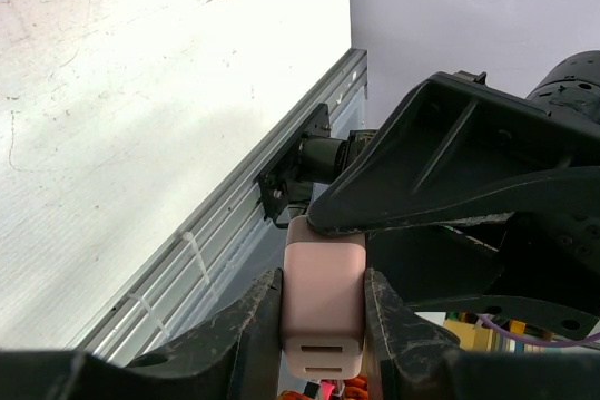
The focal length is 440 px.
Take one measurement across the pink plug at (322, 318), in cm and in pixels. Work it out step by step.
Real size ≈ 4.8 cm
Opposite edges: (320, 378), (326, 239)
Size in pixels = √((326 - 320)² + (378 - 239)²) = 139 px
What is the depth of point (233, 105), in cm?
43.3
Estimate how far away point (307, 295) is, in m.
0.133
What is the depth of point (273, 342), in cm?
12.3
